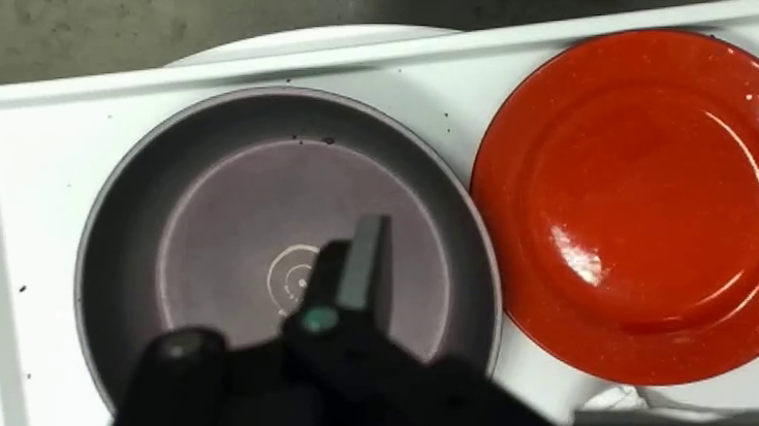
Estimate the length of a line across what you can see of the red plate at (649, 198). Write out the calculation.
True size: about 25.3 cm
Edges: (610, 34), (712, 377)
Size in pixels = sqrt((712 - 610)^2 + (377 - 34)^2) = 358 px
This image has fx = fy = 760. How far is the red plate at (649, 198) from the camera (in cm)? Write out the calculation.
Depth = focal length * true size / size in pixels = 760 * 25.3 / 358 = 53.7 cm
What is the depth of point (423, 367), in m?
0.10
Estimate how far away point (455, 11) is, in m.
1.28
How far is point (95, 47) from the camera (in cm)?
134.7
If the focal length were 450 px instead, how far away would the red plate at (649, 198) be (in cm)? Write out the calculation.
Depth = focal length * true size / size in pixels = 450 * 25.3 / 358 = 31.8 cm
